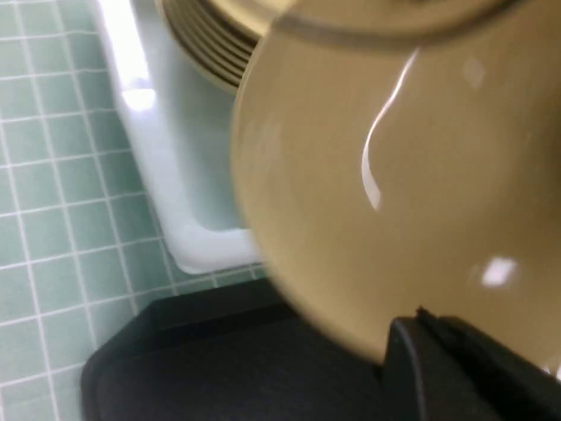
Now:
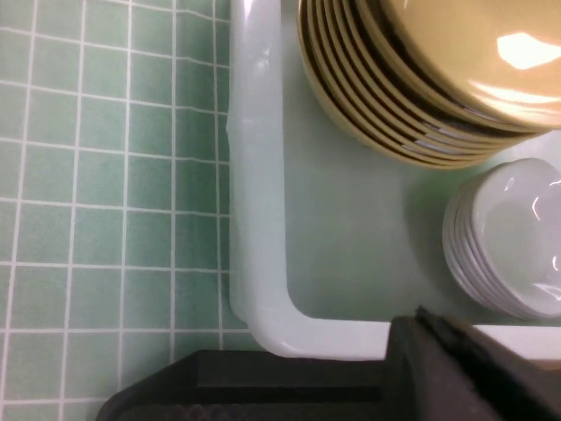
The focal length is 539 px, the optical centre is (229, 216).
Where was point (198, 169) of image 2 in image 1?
[118, 158]
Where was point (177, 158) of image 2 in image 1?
[98, 153]
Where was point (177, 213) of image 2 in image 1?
[111, 198]
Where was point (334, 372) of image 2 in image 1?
[272, 289]
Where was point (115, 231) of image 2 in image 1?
[60, 225]
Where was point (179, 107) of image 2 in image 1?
[88, 111]
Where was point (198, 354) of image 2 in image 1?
[154, 303]
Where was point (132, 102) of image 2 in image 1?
[46, 116]
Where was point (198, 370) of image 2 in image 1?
[156, 315]
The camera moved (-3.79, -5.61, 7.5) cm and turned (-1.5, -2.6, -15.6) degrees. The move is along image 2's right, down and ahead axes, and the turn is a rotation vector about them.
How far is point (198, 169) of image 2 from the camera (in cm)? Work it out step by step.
In image 1: (118, 158)
Lens distortion: small
Corrected for the turn = (118, 158) rotated by (1.5, 2.6, 15.6) degrees = (164, 120)
Disparity in y = 120 − 169 = -49 px
Pixels from centre = 120 − 216 = -96 px
Depth = (focal length × move down − pixels from centre × move ahead) ÷ disparity = (539 × (-5.61) − (-96) × 7.5) ÷ (-49) = (-3023.79 − (-720)) ÷ (-49) = -2303.79 ÷ (-49) = 47.0 cm
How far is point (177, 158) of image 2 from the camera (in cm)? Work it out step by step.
In image 1: (98, 153)
Lens distortion: small
Corrected for the turn = (98, 153) rotated by (1.5, 2.6, 15.6) degrees = (146, 110)
Disparity in y = 110 − 158 = -48 px
Pixels from centre = 110 − 216 = -106 px
Depth = (focal length × move down − pixels from centre × move ahead) ÷ disparity = (539 × (-5.61) − (-106) × 7.5) ÷ (-48) = (-3023.79 − (-795)) ÷ (-48) = -2228.79 ÷ (-48) = 46.4 cm
